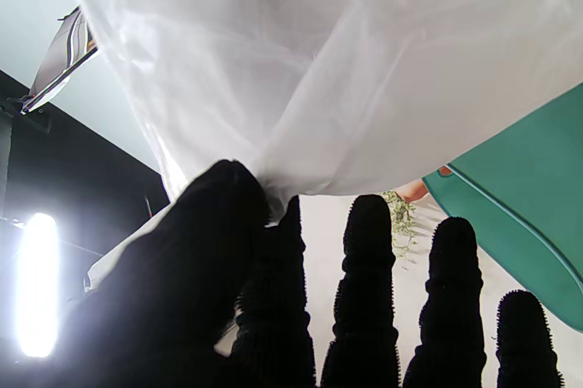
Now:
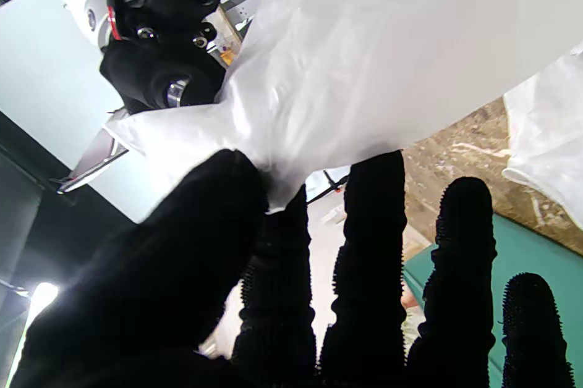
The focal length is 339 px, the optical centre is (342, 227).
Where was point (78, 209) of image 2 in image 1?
[56, 137]
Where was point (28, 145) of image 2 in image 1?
out of view
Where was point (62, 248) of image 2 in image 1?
[48, 178]
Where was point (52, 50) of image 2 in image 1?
out of view
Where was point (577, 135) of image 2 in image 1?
out of view
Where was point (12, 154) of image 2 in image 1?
out of view
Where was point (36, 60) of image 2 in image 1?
out of view
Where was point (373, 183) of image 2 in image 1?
moved
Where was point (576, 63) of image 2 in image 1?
out of view
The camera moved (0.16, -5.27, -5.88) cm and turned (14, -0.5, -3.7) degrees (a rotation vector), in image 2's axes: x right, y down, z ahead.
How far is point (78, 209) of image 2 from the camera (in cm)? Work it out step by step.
Match in image 1: (56, 137)
Lens distortion: small
Without the rotation = (56, 137) rotated by (-14, 0.5, 3.7) degrees = (76, 205)
Shift in y = 205 - 209 = -4 px, too small to triangulate
Depth by eye: about 312.2 cm
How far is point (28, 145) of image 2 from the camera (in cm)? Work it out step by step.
Match in image 1: out of view, so can't triangulate
Depth by eye: about 289.6 cm
